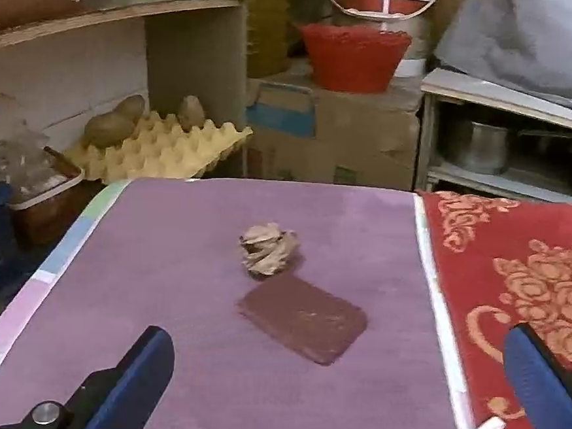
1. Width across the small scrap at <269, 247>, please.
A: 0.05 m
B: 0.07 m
A
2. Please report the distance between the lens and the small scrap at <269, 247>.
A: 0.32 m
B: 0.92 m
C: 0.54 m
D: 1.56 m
A
